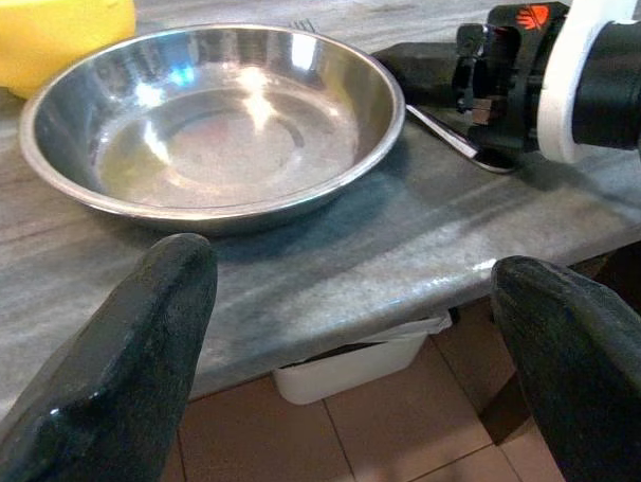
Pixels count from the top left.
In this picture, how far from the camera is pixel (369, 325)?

Looks like 15.3 cm.

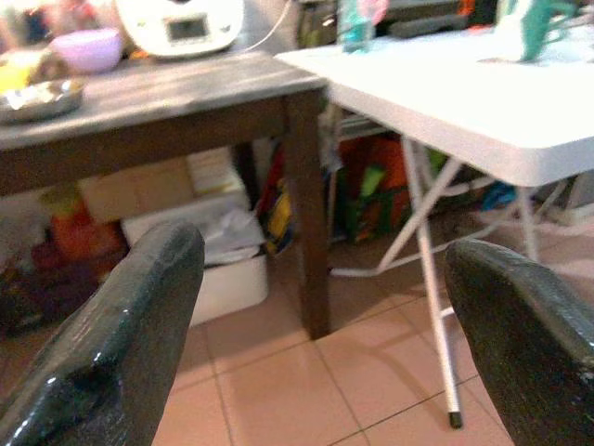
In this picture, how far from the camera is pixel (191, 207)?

Looks like 115.2 cm.

